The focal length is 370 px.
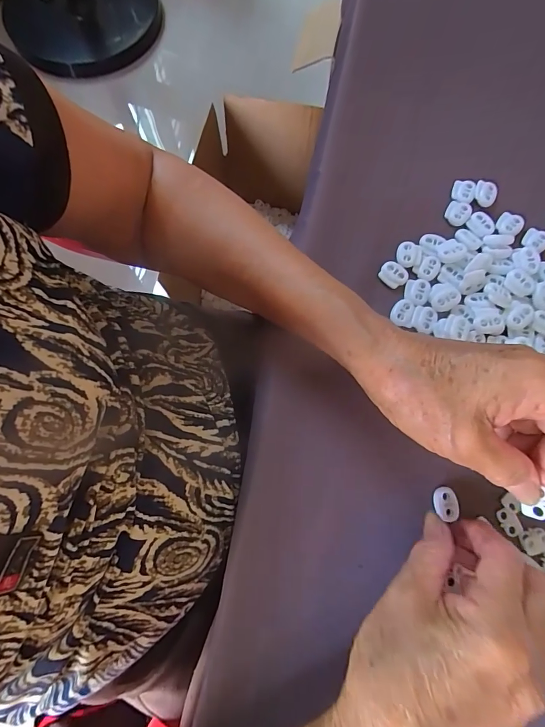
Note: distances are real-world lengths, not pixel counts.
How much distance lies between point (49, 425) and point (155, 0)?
4.470 ft

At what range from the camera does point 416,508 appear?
0.837 ft

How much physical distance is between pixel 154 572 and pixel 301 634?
0.10 meters

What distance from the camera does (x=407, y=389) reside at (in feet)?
0.61

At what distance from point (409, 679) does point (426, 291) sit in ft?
0.80

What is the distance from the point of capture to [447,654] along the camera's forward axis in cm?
16.7

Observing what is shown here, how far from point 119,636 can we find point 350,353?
238 millimetres

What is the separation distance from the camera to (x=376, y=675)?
0.17m

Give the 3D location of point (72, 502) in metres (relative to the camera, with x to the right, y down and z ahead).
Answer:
(-0.099, 0.069, 0.184)

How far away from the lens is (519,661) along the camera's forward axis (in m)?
0.16

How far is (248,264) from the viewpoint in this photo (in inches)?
9.31

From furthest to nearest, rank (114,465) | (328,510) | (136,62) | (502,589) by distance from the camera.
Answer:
(136,62) > (328,510) > (114,465) > (502,589)

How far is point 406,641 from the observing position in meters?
0.18

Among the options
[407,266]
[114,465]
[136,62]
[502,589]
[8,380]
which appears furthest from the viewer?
[136,62]

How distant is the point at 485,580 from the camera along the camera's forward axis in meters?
0.18

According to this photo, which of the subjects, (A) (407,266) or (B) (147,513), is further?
(A) (407,266)

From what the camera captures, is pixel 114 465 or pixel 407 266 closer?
pixel 114 465

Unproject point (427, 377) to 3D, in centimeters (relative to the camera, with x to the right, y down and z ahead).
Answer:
(7.7, 0.7, 18.2)

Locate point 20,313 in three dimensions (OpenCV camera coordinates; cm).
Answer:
(-11.2, -2.2, 16.5)

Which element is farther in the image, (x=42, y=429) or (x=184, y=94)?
(x=184, y=94)

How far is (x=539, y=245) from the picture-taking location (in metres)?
0.30

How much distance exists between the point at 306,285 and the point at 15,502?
7.12 inches

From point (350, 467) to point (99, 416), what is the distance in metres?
0.17
